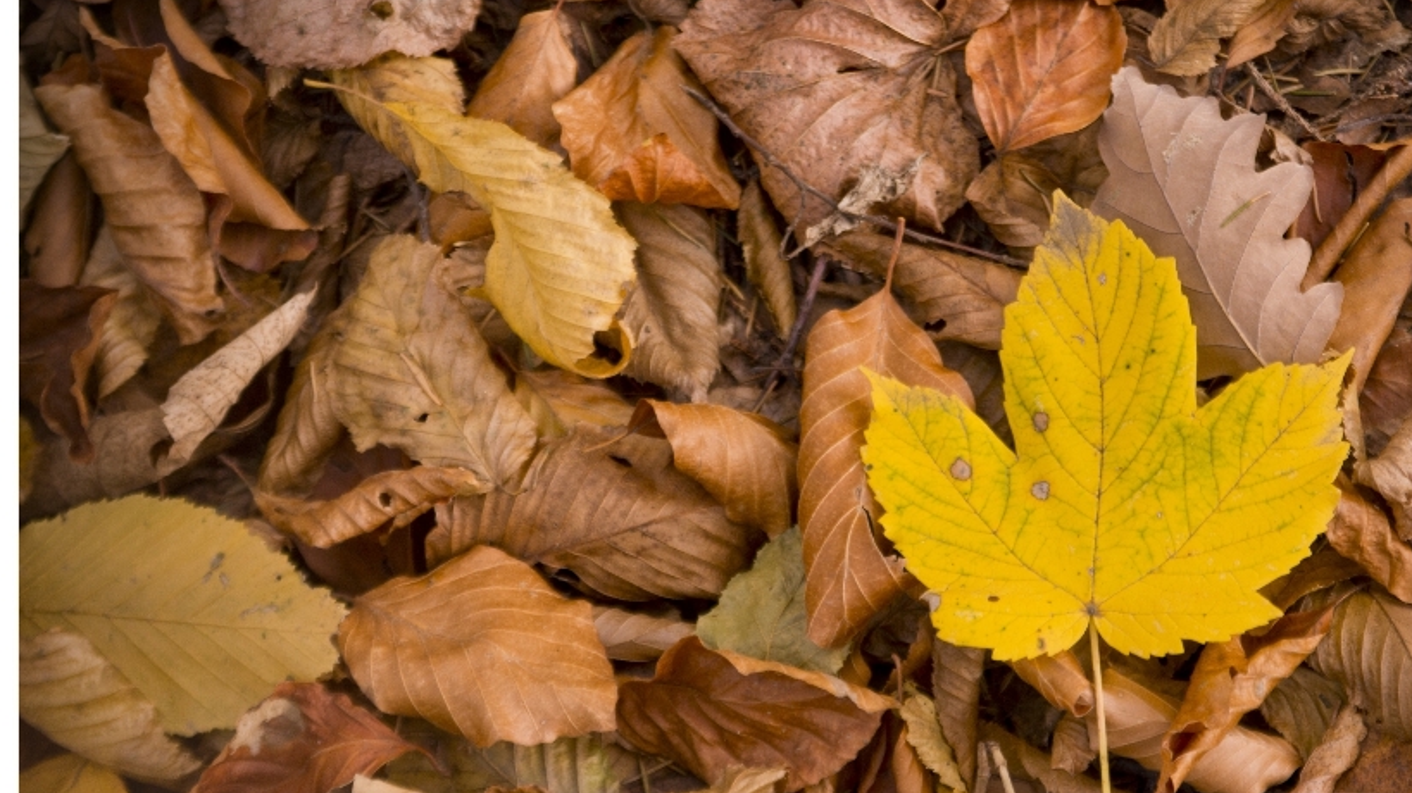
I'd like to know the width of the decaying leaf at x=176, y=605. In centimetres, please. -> 4.8 centimetres
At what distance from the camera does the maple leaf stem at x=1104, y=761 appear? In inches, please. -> 13.8 inches
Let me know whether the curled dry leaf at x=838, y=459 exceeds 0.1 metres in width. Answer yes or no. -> no
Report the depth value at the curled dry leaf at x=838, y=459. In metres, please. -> 0.356 metres
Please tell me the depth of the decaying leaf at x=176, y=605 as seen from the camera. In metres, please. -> 0.356 metres
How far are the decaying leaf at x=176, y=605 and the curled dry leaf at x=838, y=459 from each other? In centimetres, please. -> 16.8 centimetres
